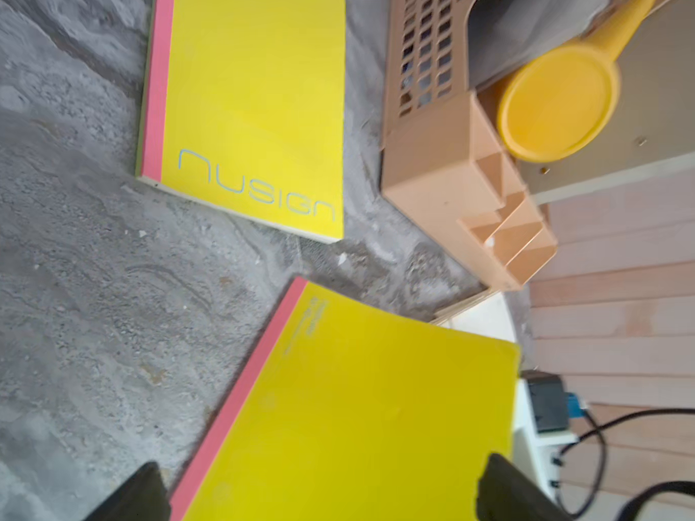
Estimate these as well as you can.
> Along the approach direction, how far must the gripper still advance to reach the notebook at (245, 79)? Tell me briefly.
About 190 millimeters, forward only.
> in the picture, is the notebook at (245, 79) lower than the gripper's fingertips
No.
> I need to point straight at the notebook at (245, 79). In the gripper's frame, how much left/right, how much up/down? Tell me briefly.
Shift 50 millimeters to the left and 94 millimeters up.
